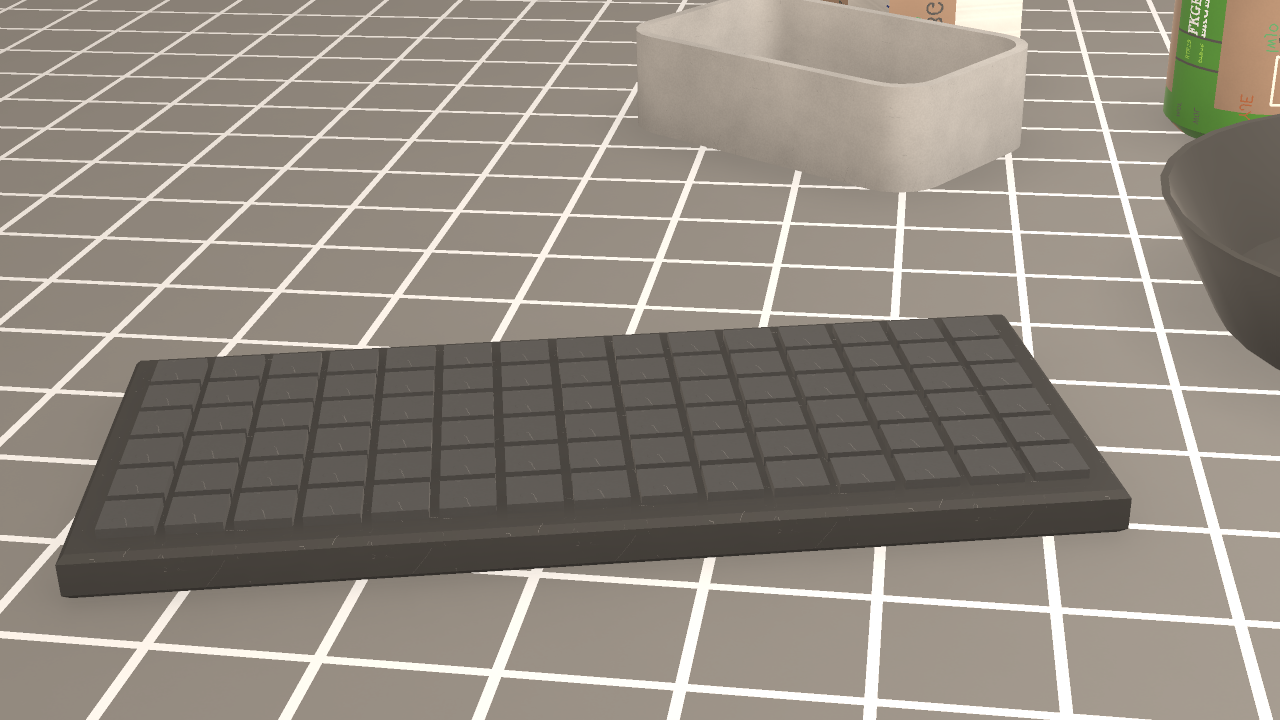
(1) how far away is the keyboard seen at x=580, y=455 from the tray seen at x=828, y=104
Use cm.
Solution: ~31.0 cm.
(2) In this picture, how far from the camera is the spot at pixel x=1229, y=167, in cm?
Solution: ~69.4 cm.
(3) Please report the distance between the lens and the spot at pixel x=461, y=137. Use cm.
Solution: ~85.4 cm.
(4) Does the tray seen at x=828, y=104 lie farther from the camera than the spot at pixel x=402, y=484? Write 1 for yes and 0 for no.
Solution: 1
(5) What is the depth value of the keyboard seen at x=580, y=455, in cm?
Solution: ~51.8 cm.
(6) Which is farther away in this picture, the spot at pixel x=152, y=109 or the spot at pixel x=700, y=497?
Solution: The spot at pixel x=152, y=109.
